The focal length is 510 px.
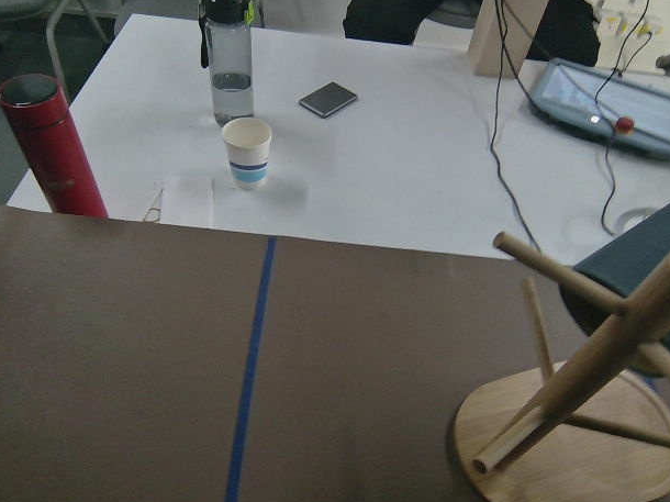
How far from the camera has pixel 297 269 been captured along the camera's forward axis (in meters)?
0.597

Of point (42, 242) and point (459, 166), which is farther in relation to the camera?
point (459, 166)

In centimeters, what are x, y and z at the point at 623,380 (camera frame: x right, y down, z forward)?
(30.2, 13.6, 53.6)

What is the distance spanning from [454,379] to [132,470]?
316 millimetres

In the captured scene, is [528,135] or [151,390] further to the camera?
[528,135]

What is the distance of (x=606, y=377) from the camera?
0.297 metres

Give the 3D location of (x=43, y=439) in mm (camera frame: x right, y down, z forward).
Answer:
(-249, 162, 432)

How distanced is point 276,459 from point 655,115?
93.6cm

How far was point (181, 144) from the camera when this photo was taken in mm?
778

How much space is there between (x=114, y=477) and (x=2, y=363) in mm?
159

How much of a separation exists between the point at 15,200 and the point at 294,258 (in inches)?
15.19

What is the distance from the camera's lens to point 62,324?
1.657 feet

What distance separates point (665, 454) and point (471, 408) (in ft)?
0.624

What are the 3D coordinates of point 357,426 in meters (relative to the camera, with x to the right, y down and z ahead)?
(0.021, 0.166, 0.481)

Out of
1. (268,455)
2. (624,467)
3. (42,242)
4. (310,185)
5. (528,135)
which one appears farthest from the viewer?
(528,135)

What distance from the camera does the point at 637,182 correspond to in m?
0.857

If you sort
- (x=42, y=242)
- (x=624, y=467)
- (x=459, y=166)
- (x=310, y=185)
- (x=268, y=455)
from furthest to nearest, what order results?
(x=459, y=166), (x=310, y=185), (x=42, y=242), (x=624, y=467), (x=268, y=455)

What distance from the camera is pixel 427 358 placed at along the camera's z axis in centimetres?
54.3

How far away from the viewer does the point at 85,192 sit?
59.9 cm

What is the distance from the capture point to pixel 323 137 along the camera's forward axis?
2.712 ft

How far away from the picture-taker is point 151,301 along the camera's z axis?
1.765 feet

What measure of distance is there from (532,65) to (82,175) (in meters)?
0.913

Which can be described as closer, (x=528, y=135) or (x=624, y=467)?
(x=624, y=467)
